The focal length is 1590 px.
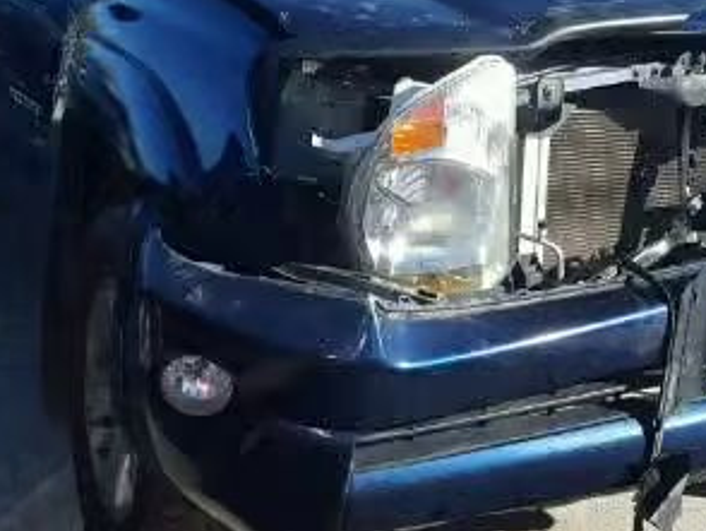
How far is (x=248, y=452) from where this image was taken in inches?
118

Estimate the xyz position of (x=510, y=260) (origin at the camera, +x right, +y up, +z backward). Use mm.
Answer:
(315, 10, -3174)

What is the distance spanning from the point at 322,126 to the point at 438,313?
1.47ft

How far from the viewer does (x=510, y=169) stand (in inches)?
124

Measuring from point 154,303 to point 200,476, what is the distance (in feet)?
1.14

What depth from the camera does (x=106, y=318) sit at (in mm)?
3600

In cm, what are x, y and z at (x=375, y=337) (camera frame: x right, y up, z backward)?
(4, -13, -293)

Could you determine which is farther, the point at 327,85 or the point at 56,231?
the point at 56,231

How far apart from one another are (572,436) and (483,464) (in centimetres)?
20

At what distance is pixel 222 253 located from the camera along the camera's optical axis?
314 centimetres

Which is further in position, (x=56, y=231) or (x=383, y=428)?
(x=56, y=231)

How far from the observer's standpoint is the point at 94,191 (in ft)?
12.5

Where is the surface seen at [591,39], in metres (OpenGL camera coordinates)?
(0.49, 0.46, -3.23)

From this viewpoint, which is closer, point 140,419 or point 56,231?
point 140,419

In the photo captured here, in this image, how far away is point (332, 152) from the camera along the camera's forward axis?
3085 mm

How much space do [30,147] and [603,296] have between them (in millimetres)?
1879

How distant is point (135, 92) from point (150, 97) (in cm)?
7

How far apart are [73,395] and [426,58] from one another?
1.26 metres

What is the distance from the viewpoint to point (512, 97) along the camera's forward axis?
3.10 meters

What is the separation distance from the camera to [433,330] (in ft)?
9.73

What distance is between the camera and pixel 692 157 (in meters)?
3.53
